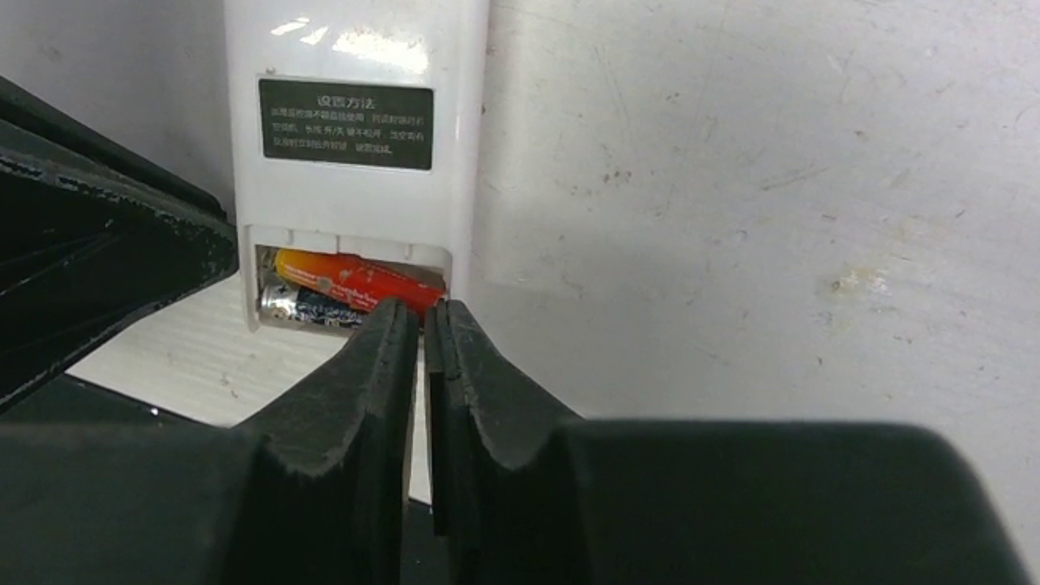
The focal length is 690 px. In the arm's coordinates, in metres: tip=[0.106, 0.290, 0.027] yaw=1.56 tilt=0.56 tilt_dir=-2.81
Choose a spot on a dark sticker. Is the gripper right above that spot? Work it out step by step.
Dark sticker: at (352, 123)
Where the gripper would land: (421, 304)
Error right in the picture ≈ -0.015 m
Error up in the picture ≈ 0.040 m
Picture right, in the arm's axes = (cos(yaw), sin(yaw)) = (cos(1.56), sin(1.56)) = (0.011, 1.000)
Picture up, in the arm's axes = (-sin(yaw), cos(yaw)) = (-1.000, 0.011)
Move = error right × picture right + error up × picture up = -0.015 × (0.011, 1.000) + 0.040 × (-1.000, 0.011) = (-0.040, -0.015) m
New position = tip + move = (0.106, 0.290) + (-0.040, -0.015) = (0.066, 0.275) m
Length of the move = √((-0.040)² + (-0.015)²) = 0.043 m
Lined up (within 0.02 m)? 0.043 ≥ 0.02, so no
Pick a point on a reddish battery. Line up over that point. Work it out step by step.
Reddish battery: at (342, 276)
Where the gripper would land: (421, 304)
Error right in the picture ≈ -0.019 m
Error up in the picture ≈ 0.004 m
Picture right, in the arm's axes = (cos(yaw), sin(yaw)) = (cos(1.56), sin(1.56)) = (0.011, 1.000)
Picture up, in the arm's axes = (-sin(yaw), cos(yaw)) = (-1.000, 0.011)
Move = error right × picture right + error up × picture up = -0.019 × (0.011, 1.000) + 0.004 × (-1.000, 0.011) = (-0.004, -0.019) m
New position = tip + move = (0.106, 0.290) + (-0.004, -0.019) = (0.102, 0.271) m
Length of the move = √((-0.004)² + (-0.019)²) = 0.019 m
Lined up already (within 0.02 m)? 0.019 < 0.02, so yes
